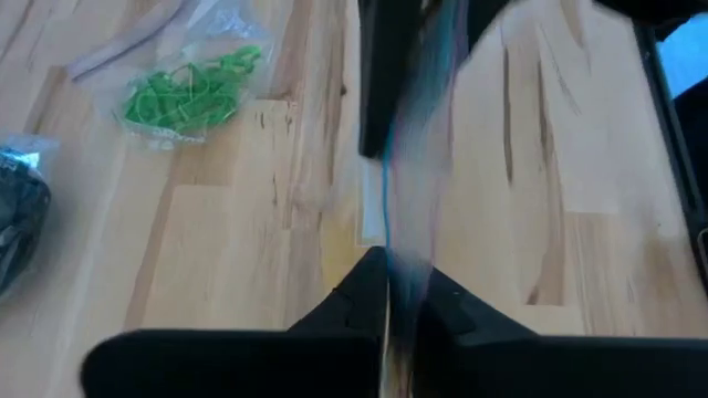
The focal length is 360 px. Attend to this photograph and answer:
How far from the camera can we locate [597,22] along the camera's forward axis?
346 mm

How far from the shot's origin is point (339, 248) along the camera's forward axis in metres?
0.26

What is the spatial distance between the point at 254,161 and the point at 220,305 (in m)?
0.11

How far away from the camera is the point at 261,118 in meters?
0.30

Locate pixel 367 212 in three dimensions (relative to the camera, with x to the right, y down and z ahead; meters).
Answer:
(0.008, 0.008, 0.273)

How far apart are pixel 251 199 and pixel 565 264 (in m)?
0.24

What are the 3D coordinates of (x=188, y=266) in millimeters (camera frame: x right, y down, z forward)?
(-121, 46, 255)

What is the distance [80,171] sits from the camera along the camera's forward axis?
0.911 feet

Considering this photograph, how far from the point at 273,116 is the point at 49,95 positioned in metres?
0.19

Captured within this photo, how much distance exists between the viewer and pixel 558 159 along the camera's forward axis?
0.29 meters

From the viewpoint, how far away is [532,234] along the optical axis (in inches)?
10.67

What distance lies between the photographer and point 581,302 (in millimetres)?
255

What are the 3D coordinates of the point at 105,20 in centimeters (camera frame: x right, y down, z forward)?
(-23.4, -17.0, 32.9)

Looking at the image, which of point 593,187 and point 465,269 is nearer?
point 465,269

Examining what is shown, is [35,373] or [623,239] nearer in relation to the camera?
[35,373]

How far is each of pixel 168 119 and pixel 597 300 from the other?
0.34m

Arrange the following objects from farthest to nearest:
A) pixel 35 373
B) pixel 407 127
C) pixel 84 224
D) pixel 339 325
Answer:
1. pixel 84 224
2. pixel 35 373
3. pixel 407 127
4. pixel 339 325

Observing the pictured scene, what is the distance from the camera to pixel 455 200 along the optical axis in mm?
279

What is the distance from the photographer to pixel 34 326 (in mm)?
239

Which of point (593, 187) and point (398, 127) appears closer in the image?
point (398, 127)

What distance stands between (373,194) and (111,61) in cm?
26.2

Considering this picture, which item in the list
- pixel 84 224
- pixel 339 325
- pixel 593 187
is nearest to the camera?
pixel 339 325

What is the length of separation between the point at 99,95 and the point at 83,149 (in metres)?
0.05
